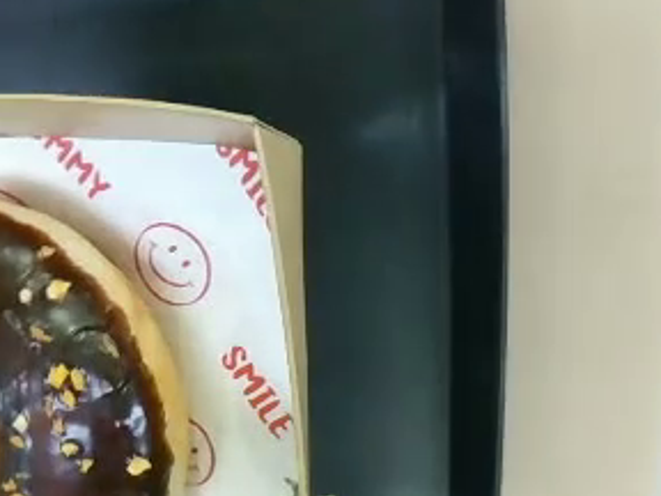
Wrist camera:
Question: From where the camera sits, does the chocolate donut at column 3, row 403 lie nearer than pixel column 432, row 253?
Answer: Yes

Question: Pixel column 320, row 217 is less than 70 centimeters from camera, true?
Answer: Yes

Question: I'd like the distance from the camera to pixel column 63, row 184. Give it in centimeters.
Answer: 15.0 centimeters

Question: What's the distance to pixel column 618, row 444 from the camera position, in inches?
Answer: 14.1 inches

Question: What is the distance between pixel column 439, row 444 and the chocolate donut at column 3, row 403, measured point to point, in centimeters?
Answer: 24.8 centimeters

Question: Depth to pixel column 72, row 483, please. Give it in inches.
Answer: 5.4 inches

